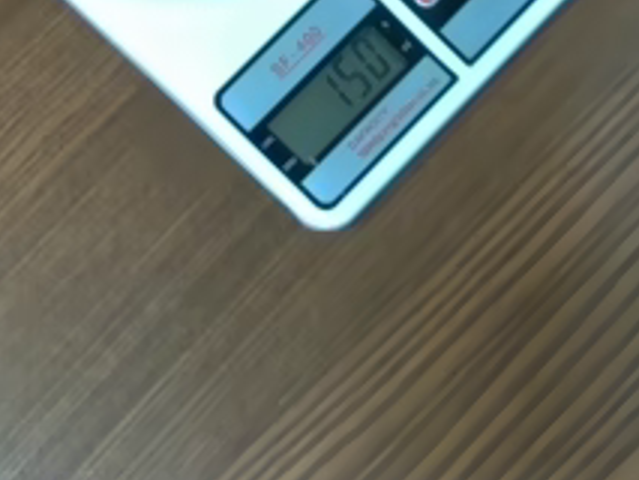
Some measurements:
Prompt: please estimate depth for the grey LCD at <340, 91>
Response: 34.0 centimeters

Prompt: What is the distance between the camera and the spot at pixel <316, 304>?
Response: 34.3 centimeters

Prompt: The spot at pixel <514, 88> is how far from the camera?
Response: 36.1 centimeters

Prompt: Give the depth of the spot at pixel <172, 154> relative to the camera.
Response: 35.3 centimeters

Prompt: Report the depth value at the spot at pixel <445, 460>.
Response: 33.3 centimeters

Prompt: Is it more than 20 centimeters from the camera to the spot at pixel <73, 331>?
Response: Yes

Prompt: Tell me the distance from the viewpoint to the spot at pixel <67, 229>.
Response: 34.6 centimeters

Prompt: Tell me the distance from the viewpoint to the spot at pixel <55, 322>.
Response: 34.0 centimeters

